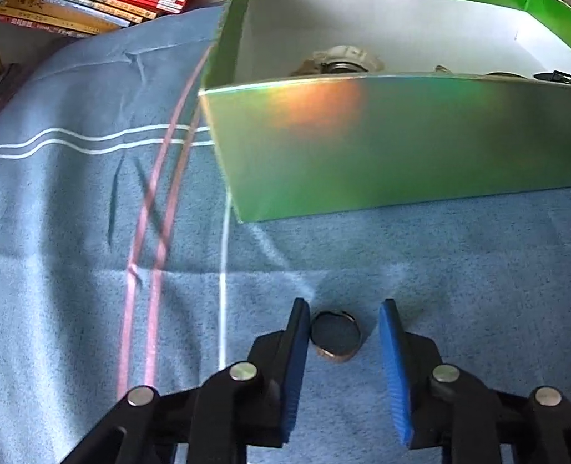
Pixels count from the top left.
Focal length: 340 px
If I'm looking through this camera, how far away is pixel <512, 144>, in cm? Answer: Estimated at 12.0 cm.
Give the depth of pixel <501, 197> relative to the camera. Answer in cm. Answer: I'd say 15.2 cm.
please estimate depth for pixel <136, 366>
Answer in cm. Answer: The camera is 12.5 cm from pixel <136, 366>.
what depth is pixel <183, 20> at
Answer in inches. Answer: 11.6 in or so.
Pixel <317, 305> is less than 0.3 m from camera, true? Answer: yes
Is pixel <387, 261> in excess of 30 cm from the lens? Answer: no
